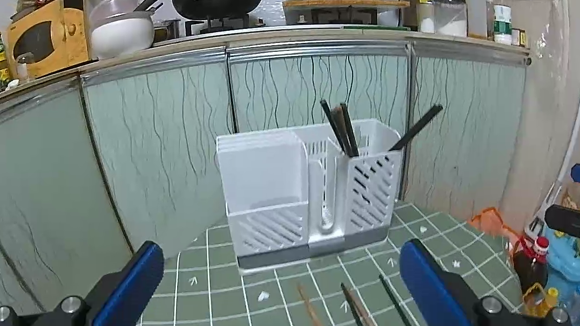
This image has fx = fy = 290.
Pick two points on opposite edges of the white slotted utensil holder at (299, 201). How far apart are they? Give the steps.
Physical span: about 18.8 cm
Edges: (306, 126), (322, 254)
Span in the image = sqrt((322 - 306)^2 + (254 - 126)^2) = 129 px
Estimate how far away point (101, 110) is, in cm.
70.0
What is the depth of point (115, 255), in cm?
82.5
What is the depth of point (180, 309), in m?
0.336
